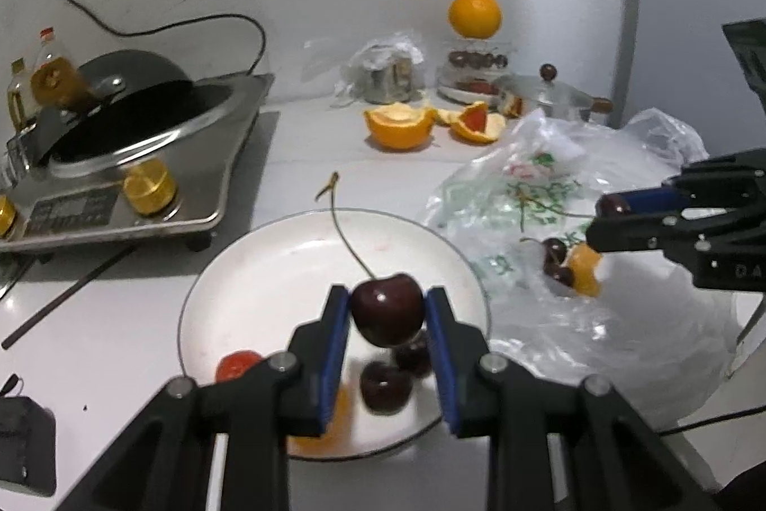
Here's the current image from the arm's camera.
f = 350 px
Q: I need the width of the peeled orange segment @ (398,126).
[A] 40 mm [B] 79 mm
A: [B] 79 mm
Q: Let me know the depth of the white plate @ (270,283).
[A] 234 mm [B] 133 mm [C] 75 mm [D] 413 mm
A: [A] 234 mm
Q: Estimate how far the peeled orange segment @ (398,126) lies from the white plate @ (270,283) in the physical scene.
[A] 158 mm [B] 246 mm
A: [B] 246 mm
